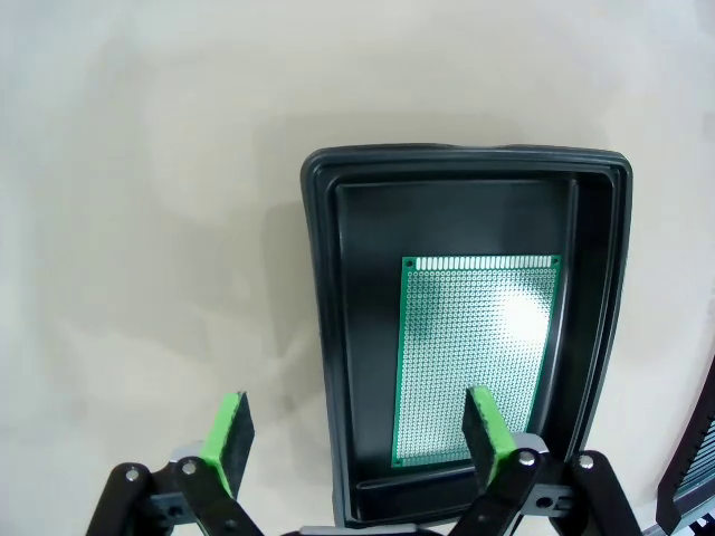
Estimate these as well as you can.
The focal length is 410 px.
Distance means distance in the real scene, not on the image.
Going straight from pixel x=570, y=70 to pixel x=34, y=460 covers 39.2 cm.
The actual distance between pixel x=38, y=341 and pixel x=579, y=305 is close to 28.1 cm.
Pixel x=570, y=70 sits 15.6 cm from the camera.
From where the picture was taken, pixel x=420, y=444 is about 20.4 cm away.
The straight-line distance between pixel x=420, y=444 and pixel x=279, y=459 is 7.7 cm.
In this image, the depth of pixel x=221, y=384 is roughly 18.2 cm.
